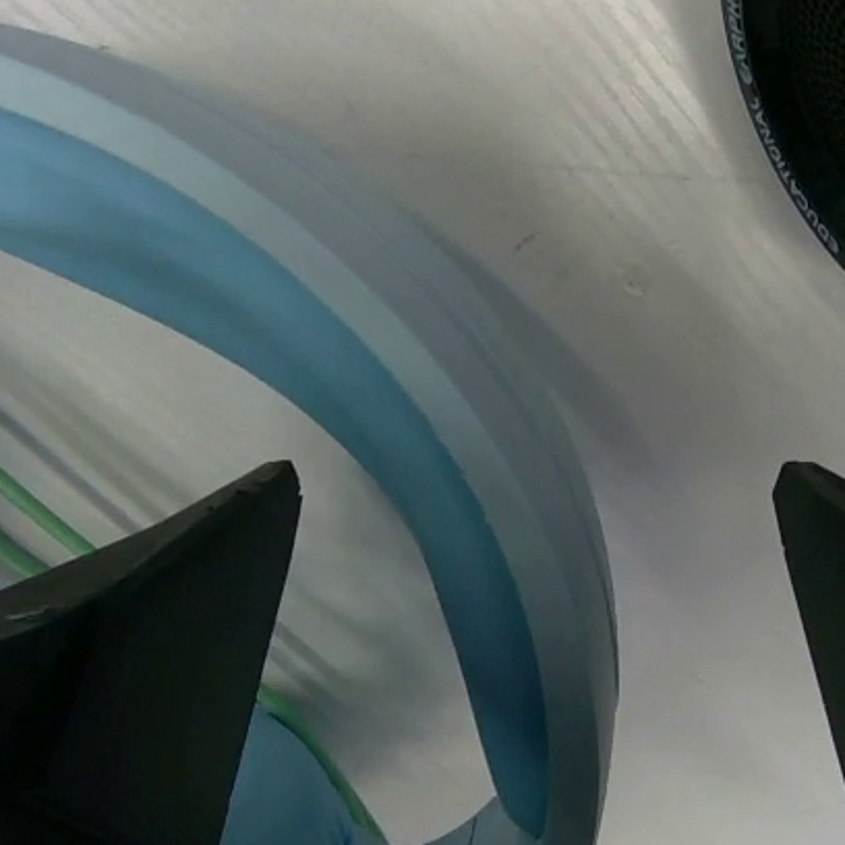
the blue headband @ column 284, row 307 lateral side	left
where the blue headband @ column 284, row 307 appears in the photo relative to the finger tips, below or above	above
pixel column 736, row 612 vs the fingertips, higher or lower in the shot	lower
